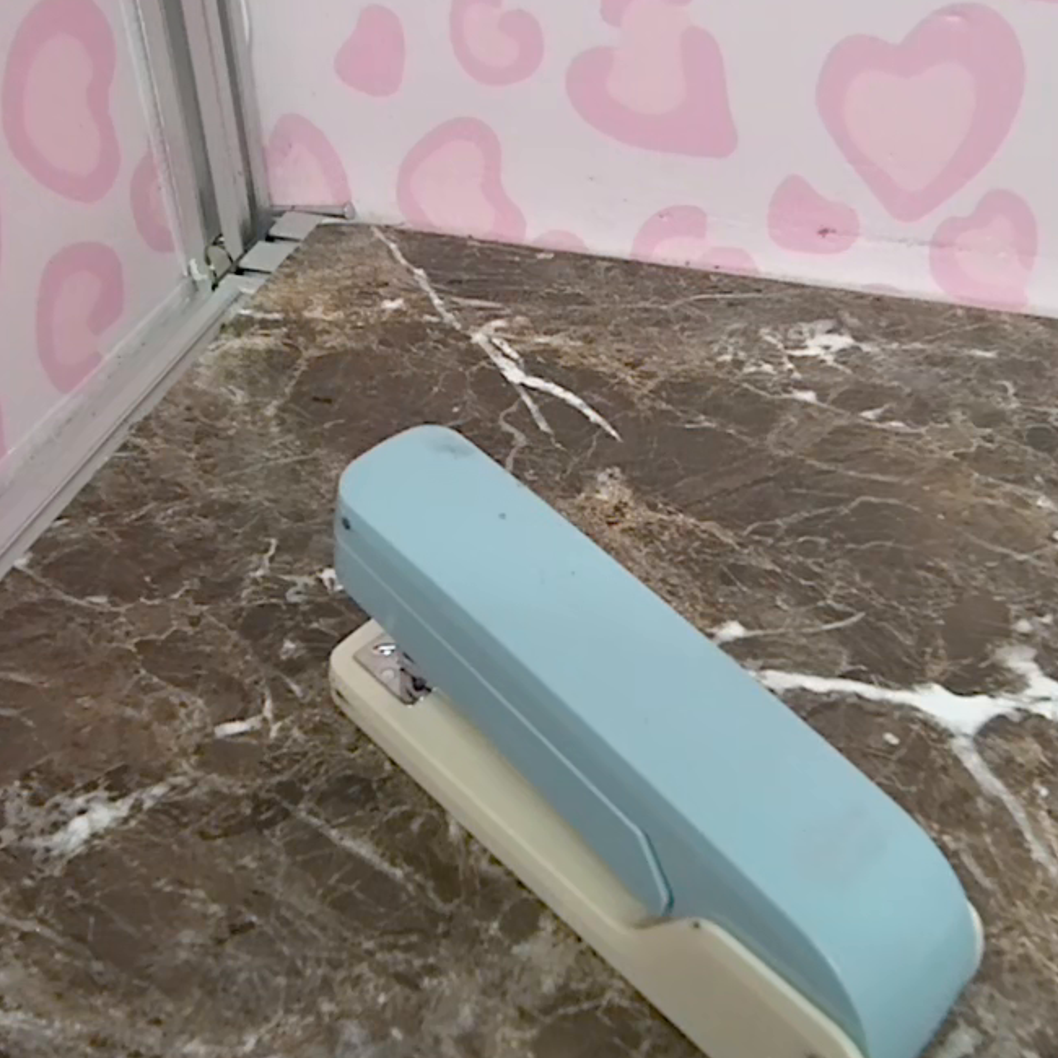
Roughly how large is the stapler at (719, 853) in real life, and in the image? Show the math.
True span ~ 14.3 cm
Edges: (338, 496), (925, 1046)
Apparent span = sqrt((925 - 338)**2 + (1046 - 496)**2) = 804 px
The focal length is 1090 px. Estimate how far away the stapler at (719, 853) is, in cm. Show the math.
Distance = focal length * true span / apparent span = 1090 * 14.3 / 804 = 19.4 cm
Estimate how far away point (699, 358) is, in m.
0.39
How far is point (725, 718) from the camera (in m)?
0.20
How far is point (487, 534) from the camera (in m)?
0.22
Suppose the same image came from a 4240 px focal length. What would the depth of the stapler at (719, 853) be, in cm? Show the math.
Distance = focal length * true span / apparent span = 4240 * 14.3 / 804 = 75.4 cm
